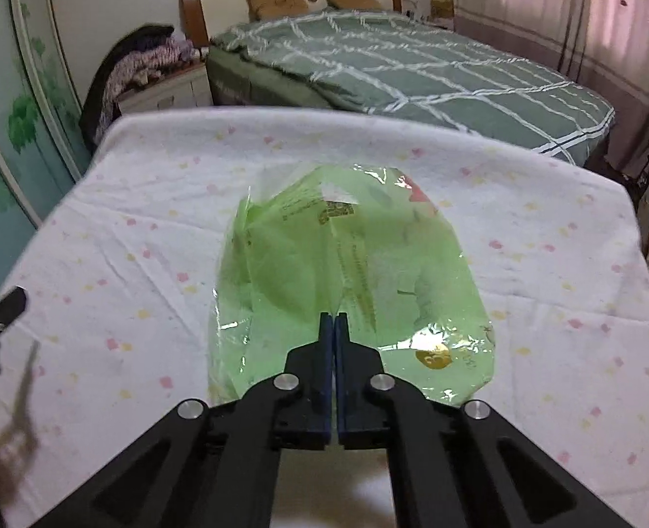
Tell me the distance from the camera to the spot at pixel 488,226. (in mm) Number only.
192
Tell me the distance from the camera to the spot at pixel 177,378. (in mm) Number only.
142
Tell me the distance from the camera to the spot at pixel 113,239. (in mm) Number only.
207
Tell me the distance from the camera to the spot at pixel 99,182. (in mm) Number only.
260
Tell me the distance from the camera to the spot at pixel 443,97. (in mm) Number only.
766
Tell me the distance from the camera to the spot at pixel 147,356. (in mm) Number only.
149
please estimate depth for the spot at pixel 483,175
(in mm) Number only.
214
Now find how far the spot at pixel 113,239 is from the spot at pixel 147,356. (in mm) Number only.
117
